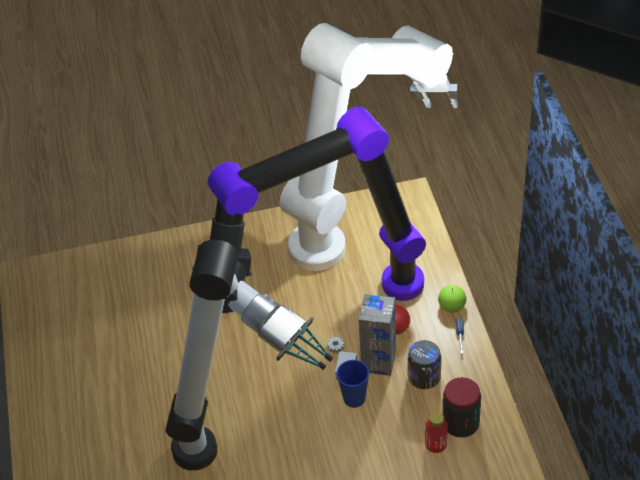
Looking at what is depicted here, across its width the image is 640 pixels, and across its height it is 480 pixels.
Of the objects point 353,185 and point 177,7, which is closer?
point 353,185

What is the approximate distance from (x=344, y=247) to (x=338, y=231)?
0.047 meters

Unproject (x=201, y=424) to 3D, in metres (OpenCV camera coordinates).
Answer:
(-0.248, 0.386, 2.667)

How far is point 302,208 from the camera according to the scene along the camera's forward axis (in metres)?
2.993

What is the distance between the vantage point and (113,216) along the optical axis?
13.559 feet

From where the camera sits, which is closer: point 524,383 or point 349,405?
point 349,405

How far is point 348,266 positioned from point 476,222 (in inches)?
39.52

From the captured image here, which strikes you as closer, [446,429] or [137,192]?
[446,429]

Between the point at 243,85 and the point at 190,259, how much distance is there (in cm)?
148.2

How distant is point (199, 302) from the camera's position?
7.696 ft

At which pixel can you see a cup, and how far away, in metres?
(353, 382), 2.861 metres

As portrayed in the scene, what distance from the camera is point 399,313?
2.938 m

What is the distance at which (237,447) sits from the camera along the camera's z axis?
279.6 cm

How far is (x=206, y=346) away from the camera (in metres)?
2.447

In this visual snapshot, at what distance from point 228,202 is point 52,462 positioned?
0.713 metres

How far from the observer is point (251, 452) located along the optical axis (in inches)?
109.65

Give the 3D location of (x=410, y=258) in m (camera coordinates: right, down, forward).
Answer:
(0.209, 0.043, 2.941)

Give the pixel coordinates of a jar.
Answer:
(462,407)

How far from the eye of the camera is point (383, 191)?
275.1 cm
